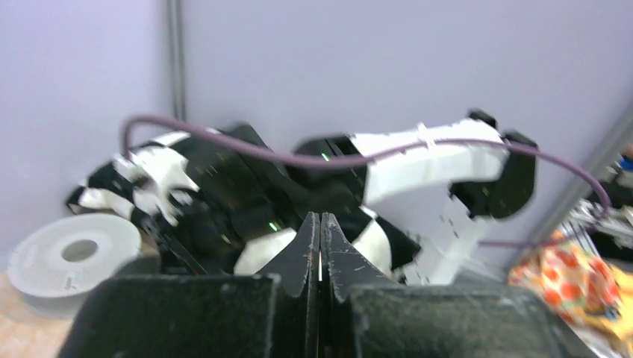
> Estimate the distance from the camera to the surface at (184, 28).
83.6 cm
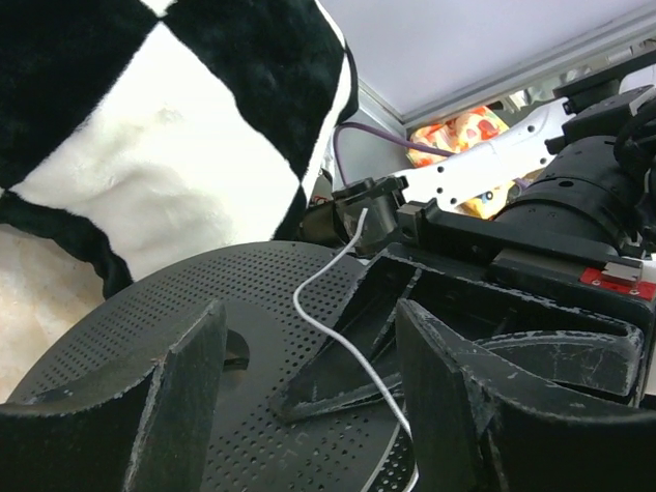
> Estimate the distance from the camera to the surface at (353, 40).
68.6 cm
